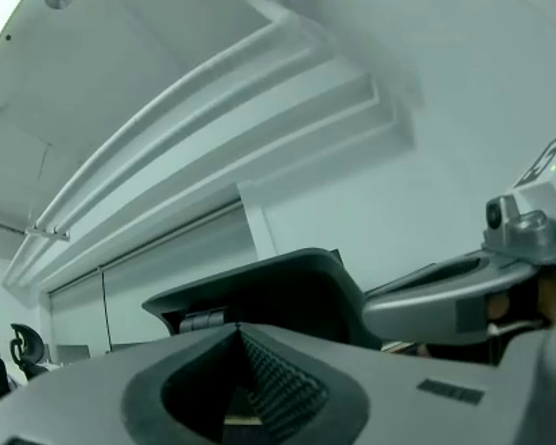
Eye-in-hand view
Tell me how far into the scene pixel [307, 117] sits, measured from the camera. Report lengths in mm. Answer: 1133 millimetres
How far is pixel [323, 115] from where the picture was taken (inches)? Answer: 44.7 inches
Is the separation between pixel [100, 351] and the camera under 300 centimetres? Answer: yep
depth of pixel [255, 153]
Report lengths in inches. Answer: 47.5 inches
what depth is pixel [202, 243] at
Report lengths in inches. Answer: 53.5 inches
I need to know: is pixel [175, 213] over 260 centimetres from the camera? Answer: nope
